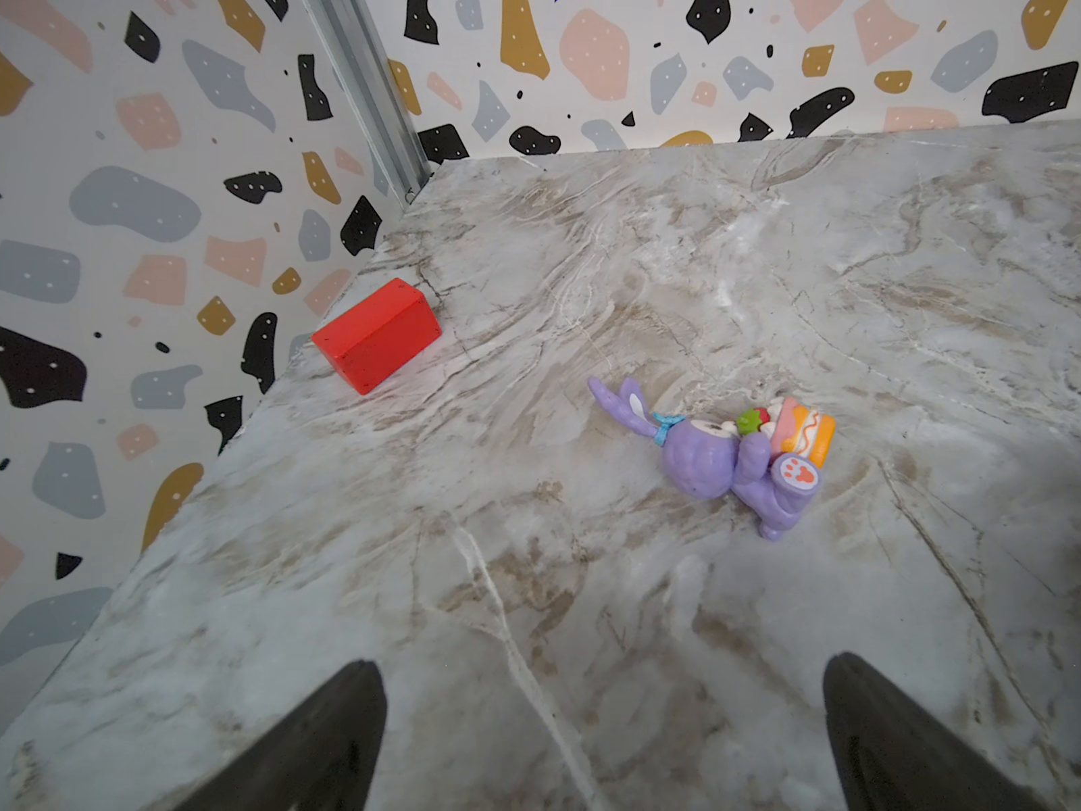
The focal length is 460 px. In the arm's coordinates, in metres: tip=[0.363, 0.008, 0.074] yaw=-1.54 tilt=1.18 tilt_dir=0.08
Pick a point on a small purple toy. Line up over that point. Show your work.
Small purple toy: pixel (720, 456)
Where the gripper would land: (631, 732)
Error right in the picture ≈ 0.037 m
Error up in the picture ≈ 0.071 m
Picture right, in the arm's axes = (cos(yaw), sin(yaw)) = (cos(-1.54), sin(-1.54)) = (0.031, -1.000)
Picture up, in the arm's axes = (-sin(yaw), cos(yaw)) = (1.000, 0.031)
Move = error right × picture right + error up × picture up = 0.037 × (0.031, -1.000) + 0.071 × (1.000, 0.031) = (0.072, -0.035) m
Target = tip + move = (0.363, 0.008) + (0.072, -0.035) = (0.435, -0.027) m
Length of the move = √(0.072² + (-0.035)²) = 0.080 m
Lined up before moving (within 0.02 m)? 0.080 ≥ 0.02, so no
